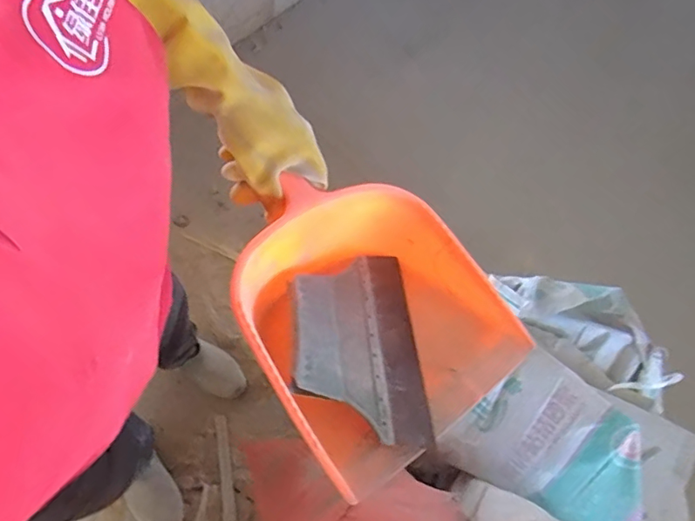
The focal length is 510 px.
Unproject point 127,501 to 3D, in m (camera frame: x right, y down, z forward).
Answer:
(-0.434, 0.476, 1.016)

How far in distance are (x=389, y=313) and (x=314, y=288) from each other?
0.078m

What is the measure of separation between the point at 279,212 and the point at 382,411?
20.1 centimetres

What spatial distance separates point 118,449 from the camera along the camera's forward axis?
0.702m

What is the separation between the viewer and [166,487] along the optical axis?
1054mm

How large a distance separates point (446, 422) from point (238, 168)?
0.290 metres

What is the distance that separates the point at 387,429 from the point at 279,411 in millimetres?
800

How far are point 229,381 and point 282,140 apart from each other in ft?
2.708

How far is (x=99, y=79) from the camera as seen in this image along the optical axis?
0.245m

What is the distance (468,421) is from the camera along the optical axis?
0.832 metres

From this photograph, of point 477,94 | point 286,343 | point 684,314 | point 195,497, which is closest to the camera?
point 286,343

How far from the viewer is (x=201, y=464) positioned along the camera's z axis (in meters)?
1.118

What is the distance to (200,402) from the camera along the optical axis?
117.7 cm

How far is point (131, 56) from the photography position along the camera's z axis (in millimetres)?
263

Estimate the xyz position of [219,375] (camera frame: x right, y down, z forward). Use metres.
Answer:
(-0.289, 0.258, 1.159)

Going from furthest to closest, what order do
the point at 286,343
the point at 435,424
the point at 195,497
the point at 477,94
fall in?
the point at 477,94 → the point at 195,497 → the point at 286,343 → the point at 435,424

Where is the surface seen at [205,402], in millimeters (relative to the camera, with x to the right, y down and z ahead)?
(-325, 324, 1177)

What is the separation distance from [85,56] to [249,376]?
1.029m

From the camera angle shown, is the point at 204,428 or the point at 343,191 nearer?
the point at 343,191

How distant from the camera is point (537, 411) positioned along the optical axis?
81.7cm

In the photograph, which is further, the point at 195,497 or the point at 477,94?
the point at 477,94

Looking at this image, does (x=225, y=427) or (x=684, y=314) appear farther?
(x=684, y=314)

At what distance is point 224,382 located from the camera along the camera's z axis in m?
1.157
